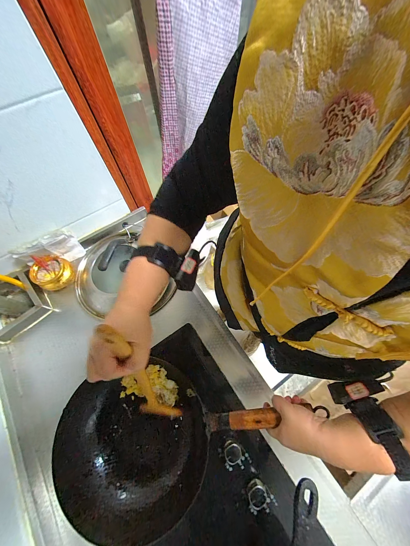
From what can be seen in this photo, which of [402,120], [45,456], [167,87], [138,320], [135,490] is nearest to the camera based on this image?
[402,120]

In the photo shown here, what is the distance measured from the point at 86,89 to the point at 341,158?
703 mm

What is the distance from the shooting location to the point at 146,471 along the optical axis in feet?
1.379

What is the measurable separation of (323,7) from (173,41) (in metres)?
0.615

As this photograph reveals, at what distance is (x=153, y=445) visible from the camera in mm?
449

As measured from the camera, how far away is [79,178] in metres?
0.540

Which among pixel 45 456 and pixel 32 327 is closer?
pixel 45 456

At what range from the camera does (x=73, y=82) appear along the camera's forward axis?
19.38 inches

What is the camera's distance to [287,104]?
0.132 m

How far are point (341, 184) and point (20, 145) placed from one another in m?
0.596

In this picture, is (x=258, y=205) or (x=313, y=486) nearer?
(x=258, y=205)

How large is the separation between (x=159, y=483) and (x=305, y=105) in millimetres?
629

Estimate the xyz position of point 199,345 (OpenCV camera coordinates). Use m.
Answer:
(-0.016, 0.223, 0.600)

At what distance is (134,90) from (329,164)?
89.46 inches

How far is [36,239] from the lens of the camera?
23.12 inches

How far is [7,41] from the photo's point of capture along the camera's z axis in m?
0.314

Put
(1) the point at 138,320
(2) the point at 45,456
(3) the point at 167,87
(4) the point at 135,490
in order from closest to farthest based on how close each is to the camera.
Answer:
(1) the point at 138,320 < (4) the point at 135,490 < (2) the point at 45,456 < (3) the point at 167,87

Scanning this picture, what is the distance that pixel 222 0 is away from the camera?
48.5cm

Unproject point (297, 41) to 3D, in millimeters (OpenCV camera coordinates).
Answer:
(55, -138, 117)

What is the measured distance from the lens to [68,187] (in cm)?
54.0

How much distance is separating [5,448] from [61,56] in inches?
36.20

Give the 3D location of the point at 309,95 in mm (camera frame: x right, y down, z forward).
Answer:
(67, -114, 127)

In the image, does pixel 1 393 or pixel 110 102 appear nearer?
pixel 1 393
